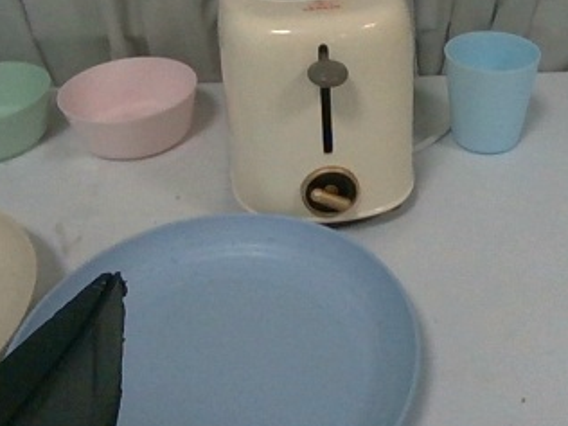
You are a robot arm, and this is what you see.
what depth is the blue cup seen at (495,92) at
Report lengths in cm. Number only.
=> 56.1
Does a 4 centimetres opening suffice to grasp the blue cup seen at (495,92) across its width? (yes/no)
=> No.
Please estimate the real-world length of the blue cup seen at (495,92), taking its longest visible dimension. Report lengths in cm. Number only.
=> 10.5
